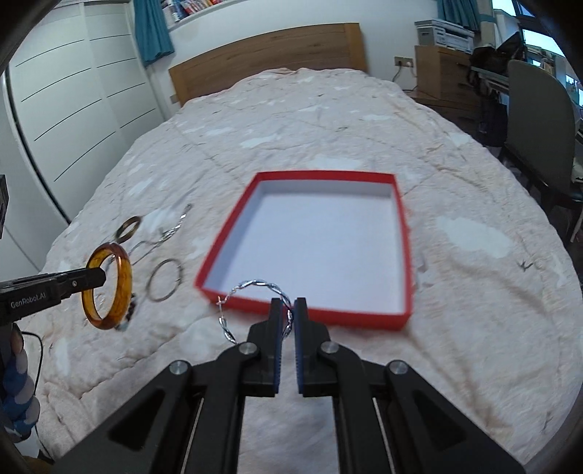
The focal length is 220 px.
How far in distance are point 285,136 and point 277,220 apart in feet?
1.107

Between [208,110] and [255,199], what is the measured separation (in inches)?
41.72

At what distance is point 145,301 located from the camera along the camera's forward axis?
0.255 metres

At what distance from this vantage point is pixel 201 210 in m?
0.360

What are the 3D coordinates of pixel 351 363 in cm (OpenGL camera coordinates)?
(2.2, -4.1, -6.9)

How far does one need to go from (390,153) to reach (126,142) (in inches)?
68.97

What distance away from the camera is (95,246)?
0.373 meters

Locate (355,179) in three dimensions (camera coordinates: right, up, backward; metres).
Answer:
(0.094, 0.092, -0.293)

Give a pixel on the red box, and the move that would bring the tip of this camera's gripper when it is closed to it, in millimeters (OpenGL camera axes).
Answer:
(407,255), offset (117, 26, -71)

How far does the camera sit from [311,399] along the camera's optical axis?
0.483ft

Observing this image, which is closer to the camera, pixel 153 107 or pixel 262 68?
pixel 262 68

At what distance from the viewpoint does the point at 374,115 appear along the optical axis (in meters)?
0.570

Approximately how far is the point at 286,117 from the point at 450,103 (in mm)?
1318

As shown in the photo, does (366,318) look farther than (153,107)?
No

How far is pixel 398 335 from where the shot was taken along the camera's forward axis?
171mm

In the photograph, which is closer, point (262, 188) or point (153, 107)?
point (262, 188)

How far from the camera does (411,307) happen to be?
0.160 m

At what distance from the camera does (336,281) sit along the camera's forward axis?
0.230 meters

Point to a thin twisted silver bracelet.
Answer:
[255, 286]
